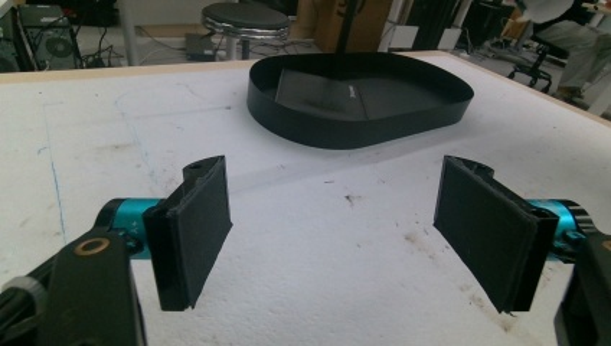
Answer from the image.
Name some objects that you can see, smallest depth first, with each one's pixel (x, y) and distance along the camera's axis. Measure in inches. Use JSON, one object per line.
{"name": "black oval tray", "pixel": [343, 100], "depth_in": 13.2}
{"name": "round black stool", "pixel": [244, 22], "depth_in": 40.6}
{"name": "black computer tower", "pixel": [49, 33], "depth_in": 47.5}
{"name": "brown cardboard box", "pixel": [366, 29], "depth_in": 98.4}
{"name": "black office chair", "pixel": [545, 48], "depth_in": 106.5}
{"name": "black computer tower", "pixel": [484, 20], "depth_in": 133.3}
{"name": "brown cardboard box", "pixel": [513, 29], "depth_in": 138.3}

